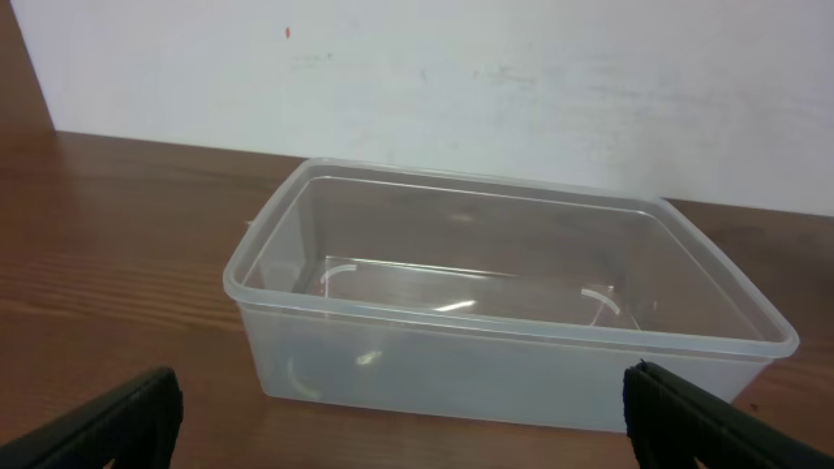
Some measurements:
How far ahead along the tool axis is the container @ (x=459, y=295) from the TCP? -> The container @ (x=459, y=295) is 25.1 centimetres ahead.
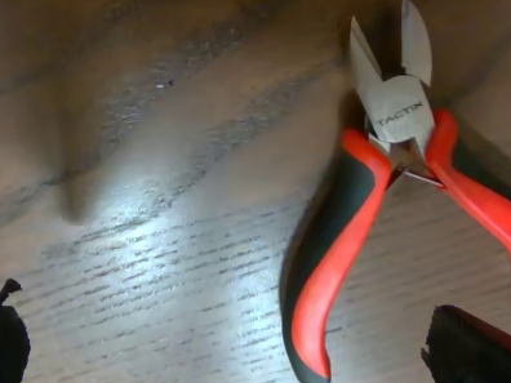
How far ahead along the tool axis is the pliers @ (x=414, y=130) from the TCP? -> The pliers @ (x=414, y=130) is 1.9 centimetres ahead.
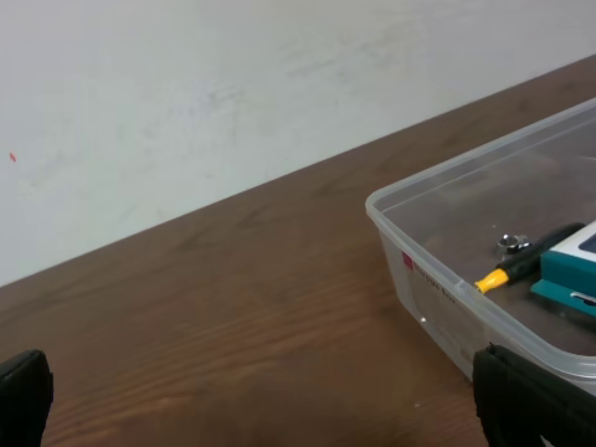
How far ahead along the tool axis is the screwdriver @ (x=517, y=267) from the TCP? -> The screwdriver @ (x=517, y=267) is 19.4 centimetres ahead.
